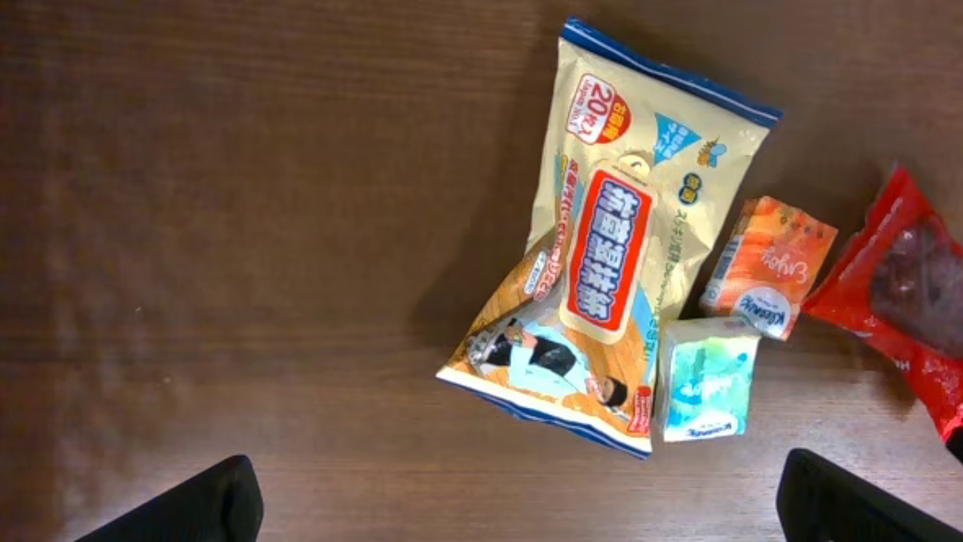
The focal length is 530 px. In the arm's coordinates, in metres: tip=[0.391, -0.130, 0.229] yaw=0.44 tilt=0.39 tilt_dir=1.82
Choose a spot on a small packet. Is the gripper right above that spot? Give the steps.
Small packet: at (777, 245)
Where the gripper would land: (492, 331)
Offset right in the picture: about 0.170 m
Offset up in the picture: about 0.049 m
Picture right, in the arm's axes = (cos(yaw), sin(yaw)) = (cos(0.44), sin(0.44)) = (0.905, 0.426)
Picture up, in the arm's axes = (-sin(yaw), cos(yaw)) = (-0.426, 0.905)
Move = offset right * picture right + offset up * picture up = 0.170 * (0.905, 0.426) + 0.049 * (-0.426, 0.905) = (0.133, 0.117) m
Goal = tip + move = (0.391, -0.130) + (0.133, 0.117) = (0.524, -0.013) m
Length of the move = sqrt(0.133^2 + 0.117^2) = 0.177 m
Lined up (within 0.02 m)? 0.177 >= 0.02, so no
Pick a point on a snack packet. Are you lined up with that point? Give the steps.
Snack packet: at (655, 137)
Where the gripper would land: (492, 331)
Offset right in the picture: about 0.092 m
Offset up in the picture: about 0.109 m
Picture right, in the arm's axes = (cos(yaw), sin(yaw)) = (cos(0.44), sin(0.44)) = (0.905, 0.426)
Picture up, in the arm's axes = (-sin(yaw), cos(yaw)) = (-0.426, 0.905)
Move = offset right * picture right + offset up * picture up = 0.092 * (0.905, 0.426) + 0.109 * (-0.426, 0.905) = (0.037, 0.138) m
Goal = tip + move = (0.391, -0.130) + (0.037, 0.138) = (0.428, 0.008) m
Length of the move = sqrt(0.037^2 + 0.138^2) = 0.143 m
Lined up (within 0.02 m)? 0.143 >= 0.02, so no
